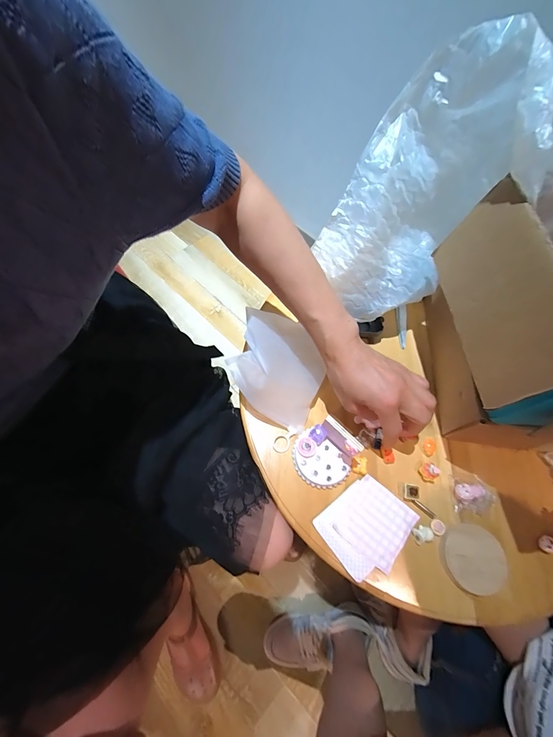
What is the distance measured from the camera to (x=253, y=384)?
0.374 m

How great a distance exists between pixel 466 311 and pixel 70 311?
1.250 ft

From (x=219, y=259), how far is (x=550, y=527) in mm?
1200

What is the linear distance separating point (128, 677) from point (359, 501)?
35.8 centimetres

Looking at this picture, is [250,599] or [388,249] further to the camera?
[250,599]

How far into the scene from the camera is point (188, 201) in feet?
0.866

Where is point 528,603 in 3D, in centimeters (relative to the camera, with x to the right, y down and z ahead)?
(28.2, 26.4, 34.2)

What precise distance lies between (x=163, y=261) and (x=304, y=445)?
105.5 centimetres

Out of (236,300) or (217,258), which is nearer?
(236,300)

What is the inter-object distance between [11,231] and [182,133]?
140 mm

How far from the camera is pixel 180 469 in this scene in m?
0.374

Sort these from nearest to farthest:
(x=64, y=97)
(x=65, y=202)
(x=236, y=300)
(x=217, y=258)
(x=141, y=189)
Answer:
(x=64, y=97) < (x=65, y=202) < (x=141, y=189) < (x=236, y=300) < (x=217, y=258)

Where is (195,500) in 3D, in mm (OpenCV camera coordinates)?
(-100, 163, 375)

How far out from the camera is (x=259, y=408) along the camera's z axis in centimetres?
39.7

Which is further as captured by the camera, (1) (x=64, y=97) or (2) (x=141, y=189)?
(2) (x=141, y=189)

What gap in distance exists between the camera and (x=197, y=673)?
2.039 ft

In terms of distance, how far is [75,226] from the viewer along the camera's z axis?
0.207m

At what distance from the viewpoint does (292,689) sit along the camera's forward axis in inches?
26.49

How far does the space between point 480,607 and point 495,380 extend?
261 mm

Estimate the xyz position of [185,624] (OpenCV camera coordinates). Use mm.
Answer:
(-193, 543, 645)

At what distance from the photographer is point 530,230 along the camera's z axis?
0.273m

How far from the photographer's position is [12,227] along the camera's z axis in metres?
0.179

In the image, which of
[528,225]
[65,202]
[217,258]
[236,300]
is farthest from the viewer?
[217,258]
